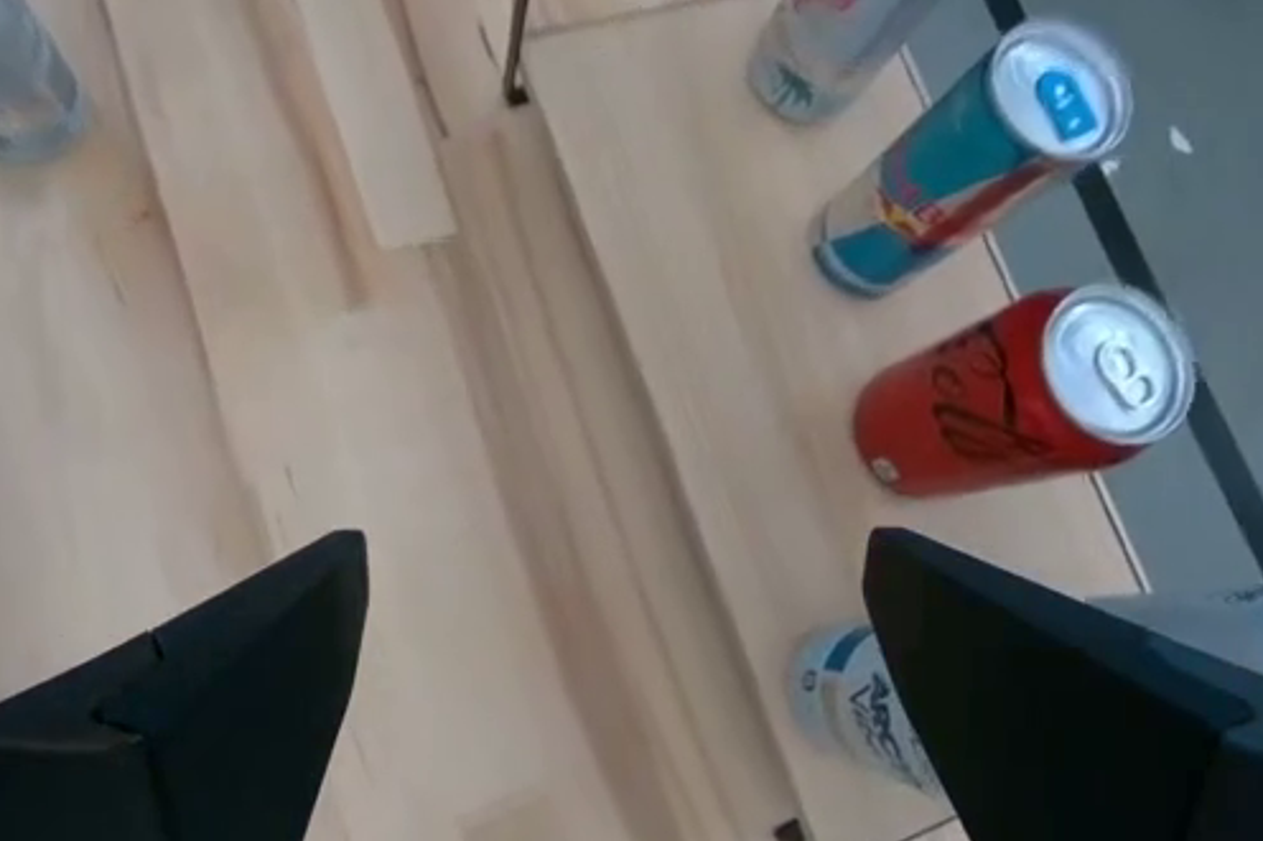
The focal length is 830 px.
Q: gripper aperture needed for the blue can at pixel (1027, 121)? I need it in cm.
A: About 4.7 cm.
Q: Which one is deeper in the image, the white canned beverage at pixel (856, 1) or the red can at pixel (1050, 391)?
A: The white canned beverage.
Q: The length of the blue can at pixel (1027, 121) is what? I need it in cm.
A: About 13.5 cm.
